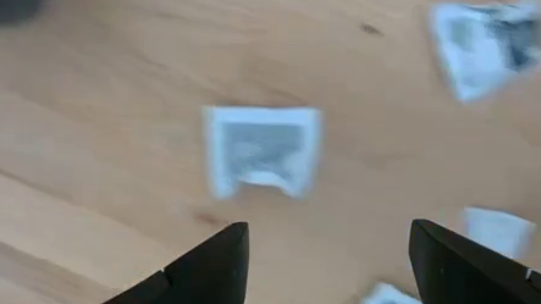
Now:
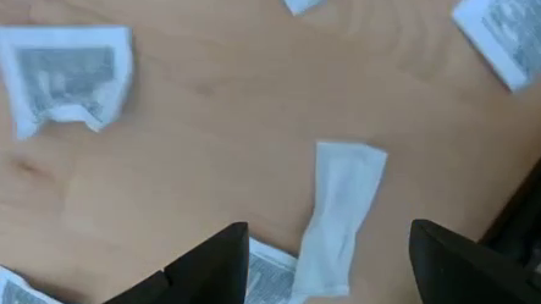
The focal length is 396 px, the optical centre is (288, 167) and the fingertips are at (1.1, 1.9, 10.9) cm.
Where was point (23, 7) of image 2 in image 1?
[231, 90]
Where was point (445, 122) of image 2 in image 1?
out of view
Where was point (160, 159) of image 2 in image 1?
[330, 219]
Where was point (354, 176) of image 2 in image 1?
[494, 239]
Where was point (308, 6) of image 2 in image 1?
[477, 99]
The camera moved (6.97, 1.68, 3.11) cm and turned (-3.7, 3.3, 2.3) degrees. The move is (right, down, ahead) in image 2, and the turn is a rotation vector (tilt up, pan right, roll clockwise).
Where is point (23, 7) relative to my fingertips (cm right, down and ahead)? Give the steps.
In image 1: (231, 90)
Lens distortion: small
Corrected for the turn = (231, 90) rotated by (3.7, -3.3, -2.3) degrees = (203, 65)
Shift in x = 203 - 23 = 180 px
Pixels from centre = 203 - 288 = -85 px
Depth = (focal length * move right - pixels from centre * move ahead) / shift = (396 * 6.97 - (-85) * 3.11) / 180 = (2760.12 - (-264.35)) / 180 = 3024.47 / 180 = 16.8 cm
Right of the camera ≈ -11.4 cm
Down from the camera ≈ -6.9 cm
Offset = (right, down, depth) - fingertips = (-11.4, -6.9, 16.8) - (1.1, 1.9, 10.9) = (-12.5, -8.8, 5.9) cm
Would the fingertips close on that exact spot? no
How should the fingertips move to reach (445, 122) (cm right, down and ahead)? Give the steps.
In image 1: out of view, so can't triangulate
Depth ≈ 18.4 cm
Right of the camera = (x - centre x) * depth / focal length = (445 - 288) * 18.4 / 396 = 7.3 cm
Down from the camera = (y - centre y) * depth / focal length = (122 - 167) * 18.4 / 396 = -2.1 cm
Offset = (right, down, depth) - fingertips = (7.3, -2.1, 18.4) - (1.1, 1.9, 10.9) = (6.2, -4.0, 7.5) cm
Would the fingertips close on that exact spot? no
